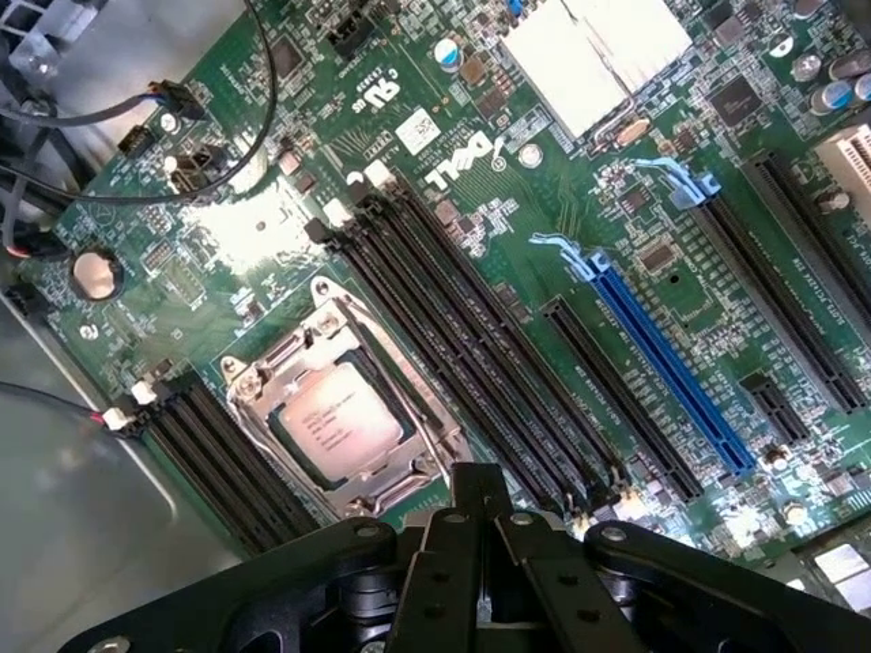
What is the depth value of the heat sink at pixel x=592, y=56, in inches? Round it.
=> 7
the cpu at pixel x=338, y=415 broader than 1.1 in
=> yes
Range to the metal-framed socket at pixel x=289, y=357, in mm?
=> 219
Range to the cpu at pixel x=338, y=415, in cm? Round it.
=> 22
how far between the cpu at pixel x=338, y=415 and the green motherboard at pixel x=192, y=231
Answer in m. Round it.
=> 0.10
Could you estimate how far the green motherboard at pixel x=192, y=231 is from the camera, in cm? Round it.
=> 22
